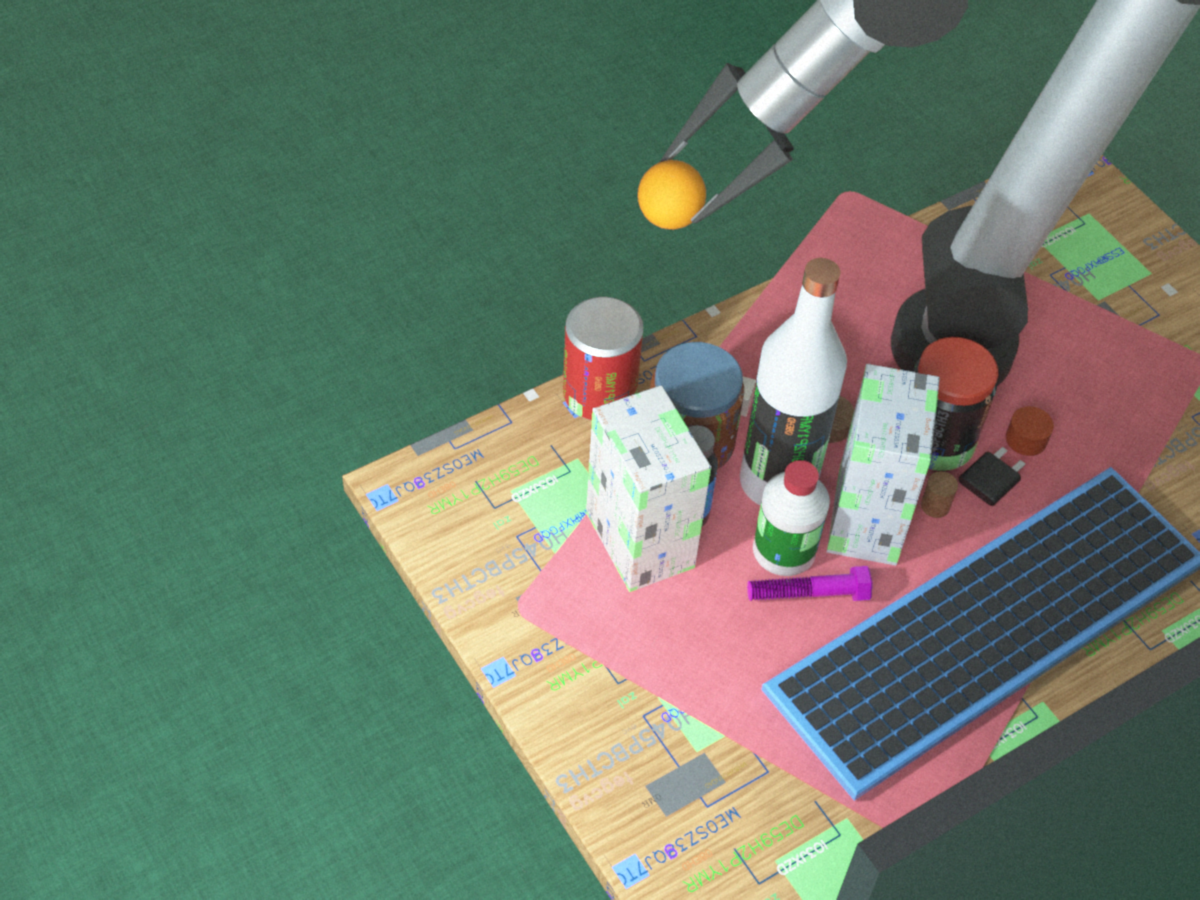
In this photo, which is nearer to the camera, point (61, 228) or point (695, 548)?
point (695, 548)

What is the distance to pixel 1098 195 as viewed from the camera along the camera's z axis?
2.01 m

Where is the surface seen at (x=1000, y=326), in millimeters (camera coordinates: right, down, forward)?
(387, -119, 1753)

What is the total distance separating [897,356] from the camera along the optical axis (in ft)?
6.04

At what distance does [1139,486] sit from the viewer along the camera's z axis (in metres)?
1.77

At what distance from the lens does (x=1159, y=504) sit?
1765mm

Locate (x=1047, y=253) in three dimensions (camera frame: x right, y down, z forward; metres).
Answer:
(0.483, -0.212, 1.956)

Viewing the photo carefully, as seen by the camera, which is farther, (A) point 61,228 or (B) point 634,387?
(A) point 61,228

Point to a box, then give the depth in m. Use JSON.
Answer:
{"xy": [646, 487], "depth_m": 1.547}

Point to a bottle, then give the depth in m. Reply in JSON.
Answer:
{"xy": [796, 385], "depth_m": 1.587}

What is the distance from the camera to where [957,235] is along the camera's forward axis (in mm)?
1736

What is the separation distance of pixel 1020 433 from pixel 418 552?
597mm

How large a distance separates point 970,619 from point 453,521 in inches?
19.26

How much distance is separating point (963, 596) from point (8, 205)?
1.79 meters

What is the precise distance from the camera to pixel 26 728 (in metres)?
2.31

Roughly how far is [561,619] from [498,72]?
161.9 centimetres

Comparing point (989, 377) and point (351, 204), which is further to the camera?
point (351, 204)

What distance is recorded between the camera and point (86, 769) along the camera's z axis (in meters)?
2.28

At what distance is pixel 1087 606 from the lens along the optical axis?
5.479 feet
